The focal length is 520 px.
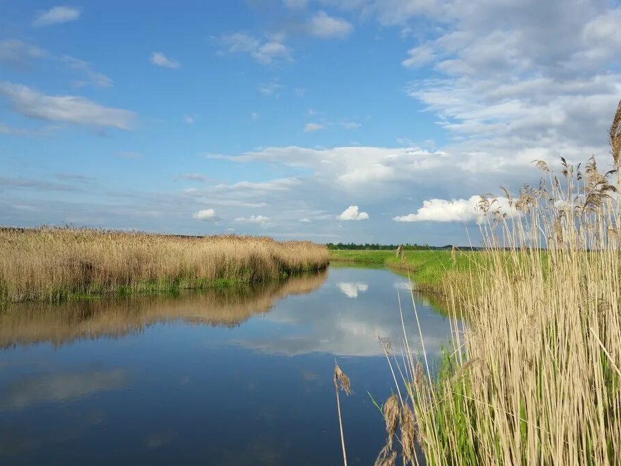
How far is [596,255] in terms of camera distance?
393 centimetres

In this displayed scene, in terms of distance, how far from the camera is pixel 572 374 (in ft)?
7.51

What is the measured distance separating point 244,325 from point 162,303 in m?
3.10

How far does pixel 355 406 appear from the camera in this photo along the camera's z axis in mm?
5273

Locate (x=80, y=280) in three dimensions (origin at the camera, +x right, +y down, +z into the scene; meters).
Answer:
(-5.57, 1.15, 12.34)

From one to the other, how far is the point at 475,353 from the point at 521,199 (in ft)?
3.78

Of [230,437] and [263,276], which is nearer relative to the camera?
[230,437]

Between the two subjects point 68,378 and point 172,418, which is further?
point 68,378

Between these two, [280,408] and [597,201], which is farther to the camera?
[280,408]

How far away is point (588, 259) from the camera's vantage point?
14.2 ft

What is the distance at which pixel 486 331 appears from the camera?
10.8 ft

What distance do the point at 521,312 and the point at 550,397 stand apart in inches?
34.5

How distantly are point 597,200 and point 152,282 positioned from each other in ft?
40.5

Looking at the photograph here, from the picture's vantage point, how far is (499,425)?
2.30 meters

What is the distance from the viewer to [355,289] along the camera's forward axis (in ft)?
56.0

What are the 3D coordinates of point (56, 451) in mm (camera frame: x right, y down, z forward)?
(-1985, 1701, 3974)

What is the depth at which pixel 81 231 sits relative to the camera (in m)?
15.5

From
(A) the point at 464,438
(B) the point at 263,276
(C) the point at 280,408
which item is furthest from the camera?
(B) the point at 263,276

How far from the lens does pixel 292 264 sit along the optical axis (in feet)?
78.2

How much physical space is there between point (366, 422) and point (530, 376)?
2759mm

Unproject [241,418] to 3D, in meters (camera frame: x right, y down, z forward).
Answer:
(-0.66, 1.76, 4.91)

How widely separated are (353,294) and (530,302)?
480 inches

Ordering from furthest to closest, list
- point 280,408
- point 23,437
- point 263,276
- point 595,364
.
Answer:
1. point 263,276
2. point 280,408
3. point 23,437
4. point 595,364
